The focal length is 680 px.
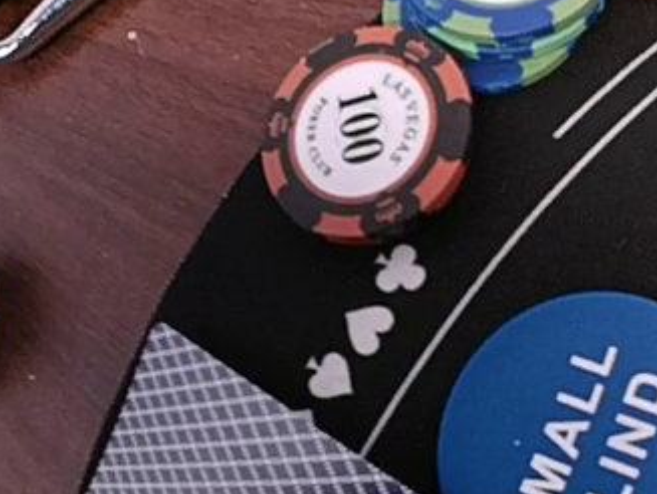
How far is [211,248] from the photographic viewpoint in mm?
133

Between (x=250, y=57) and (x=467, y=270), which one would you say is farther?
(x=250, y=57)

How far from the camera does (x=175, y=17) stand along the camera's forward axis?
164 mm

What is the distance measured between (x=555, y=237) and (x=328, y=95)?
4.7 centimetres

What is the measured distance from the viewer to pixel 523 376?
9.8 cm

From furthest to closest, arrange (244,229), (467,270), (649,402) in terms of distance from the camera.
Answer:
(244,229) > (467,270) > (649,402)

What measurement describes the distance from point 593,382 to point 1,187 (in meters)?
0.156

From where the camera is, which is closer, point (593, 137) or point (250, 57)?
point (593, 137)

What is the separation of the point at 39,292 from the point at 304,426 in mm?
83

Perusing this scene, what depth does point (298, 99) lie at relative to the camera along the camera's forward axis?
0.409ft

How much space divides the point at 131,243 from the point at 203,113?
1.30 inches

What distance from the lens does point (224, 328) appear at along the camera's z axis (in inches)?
4.96

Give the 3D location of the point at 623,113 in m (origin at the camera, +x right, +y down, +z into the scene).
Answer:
(0.050, -0.023, 0.107)

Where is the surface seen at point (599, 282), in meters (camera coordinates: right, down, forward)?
(0.042, 0.005, 0.101)

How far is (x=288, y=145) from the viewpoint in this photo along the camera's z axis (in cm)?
12.3

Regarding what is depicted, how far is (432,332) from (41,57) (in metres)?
0.144

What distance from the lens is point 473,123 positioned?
0.359 feet

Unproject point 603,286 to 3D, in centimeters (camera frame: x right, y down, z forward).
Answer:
(4.3, 0.5, 10.1)

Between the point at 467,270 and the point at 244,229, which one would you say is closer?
the point at 467,270

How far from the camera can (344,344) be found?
0.116 meters

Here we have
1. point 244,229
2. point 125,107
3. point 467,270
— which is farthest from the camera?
point 125,107

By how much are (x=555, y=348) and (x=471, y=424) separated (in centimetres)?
1.7

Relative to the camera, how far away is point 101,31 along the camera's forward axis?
175mm
